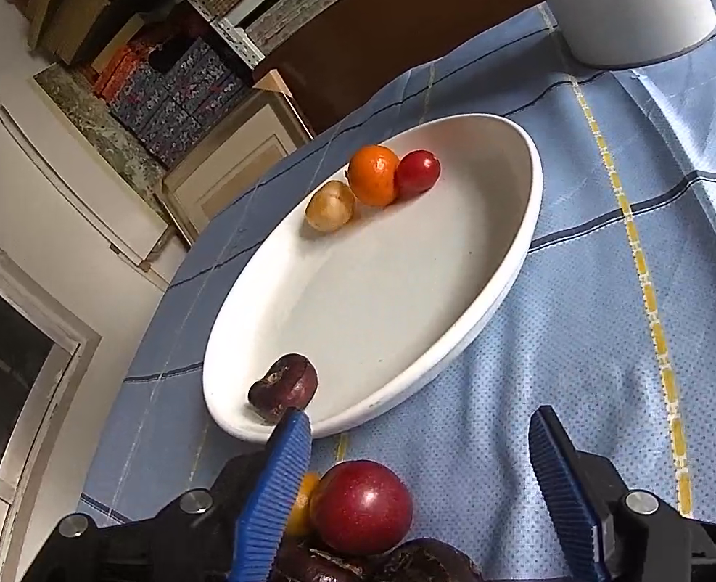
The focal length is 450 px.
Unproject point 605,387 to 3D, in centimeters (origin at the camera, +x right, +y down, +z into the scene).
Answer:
(9.2, 3.6, 14.6)

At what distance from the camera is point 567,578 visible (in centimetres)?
11.1

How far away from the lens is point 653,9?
0.707 ft

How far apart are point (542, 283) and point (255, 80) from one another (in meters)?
1.221

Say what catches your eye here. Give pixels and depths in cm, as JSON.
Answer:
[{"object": "red fruit", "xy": [361, 508], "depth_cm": 14.8}, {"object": "cherry tomato", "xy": [417, 172], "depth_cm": 29.8}]

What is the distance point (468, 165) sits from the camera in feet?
0.936

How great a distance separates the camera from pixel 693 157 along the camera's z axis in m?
0.169

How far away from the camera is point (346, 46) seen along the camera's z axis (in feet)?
3.468

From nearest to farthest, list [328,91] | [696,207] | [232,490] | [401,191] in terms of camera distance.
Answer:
[232,490] < [696,207] < [401,191] < [328,91]

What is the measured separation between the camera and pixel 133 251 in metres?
1.419

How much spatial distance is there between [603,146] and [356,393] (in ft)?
0.657

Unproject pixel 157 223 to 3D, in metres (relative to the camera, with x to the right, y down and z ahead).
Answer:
(-0.745, -0.245, 1.515)

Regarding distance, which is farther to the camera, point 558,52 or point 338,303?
point 558,52

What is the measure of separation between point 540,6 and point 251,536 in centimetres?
60.2

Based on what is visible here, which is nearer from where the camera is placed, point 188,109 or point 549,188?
point 549,188

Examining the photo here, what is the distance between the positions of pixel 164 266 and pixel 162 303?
970 millimetres

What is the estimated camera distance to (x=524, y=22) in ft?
1.447

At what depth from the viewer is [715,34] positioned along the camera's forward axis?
0.712 feet
